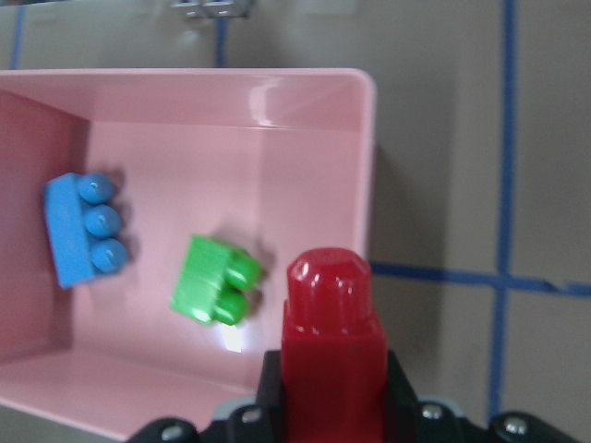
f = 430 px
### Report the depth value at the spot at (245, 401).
12.2 cm

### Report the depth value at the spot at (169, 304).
37.7 cm

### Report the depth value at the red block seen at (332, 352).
12.5 cm

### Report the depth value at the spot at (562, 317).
30.1 cm

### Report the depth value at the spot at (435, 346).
32.1 cm

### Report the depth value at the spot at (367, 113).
23.9 cm

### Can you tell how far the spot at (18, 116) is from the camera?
36.8 cm

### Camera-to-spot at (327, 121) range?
33.2 cm

